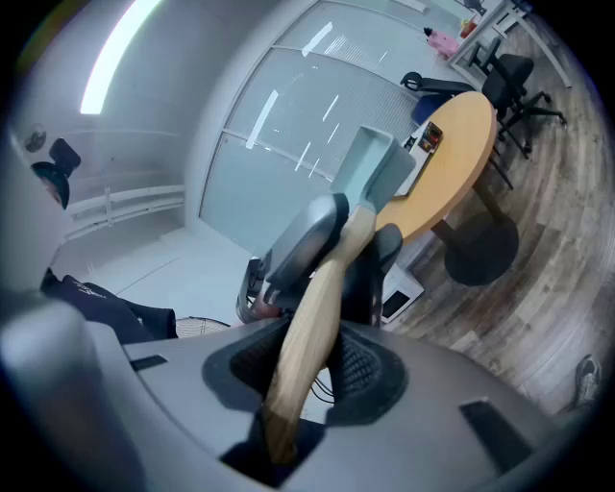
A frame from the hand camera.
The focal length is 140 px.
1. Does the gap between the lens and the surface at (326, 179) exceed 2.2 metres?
No.
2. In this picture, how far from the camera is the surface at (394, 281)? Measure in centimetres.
It's 93.3 centimetres away.
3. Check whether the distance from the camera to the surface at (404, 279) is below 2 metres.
Yes.
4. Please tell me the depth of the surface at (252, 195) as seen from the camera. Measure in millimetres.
Around 1359 millimetres.
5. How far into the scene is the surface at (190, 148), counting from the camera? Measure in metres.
Its depth is about 1.291 metres.
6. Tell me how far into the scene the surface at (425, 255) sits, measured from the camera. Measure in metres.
Somewhere near 1.057 metres.
